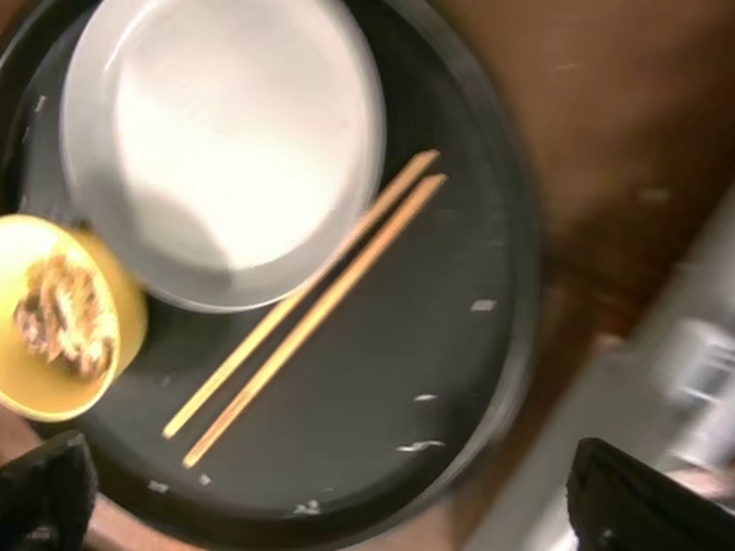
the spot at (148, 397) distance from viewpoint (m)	0.347
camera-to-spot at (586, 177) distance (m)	0.265
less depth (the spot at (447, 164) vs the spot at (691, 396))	spot at (691, 396)
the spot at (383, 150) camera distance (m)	0.279
